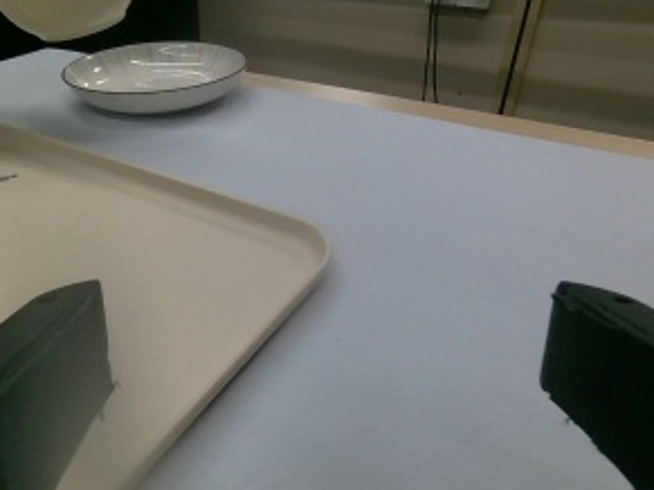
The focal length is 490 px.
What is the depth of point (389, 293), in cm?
24.8
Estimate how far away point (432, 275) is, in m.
0.260
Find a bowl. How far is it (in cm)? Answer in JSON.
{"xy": [144, 77], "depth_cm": 53.0}
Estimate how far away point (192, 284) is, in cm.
25.2
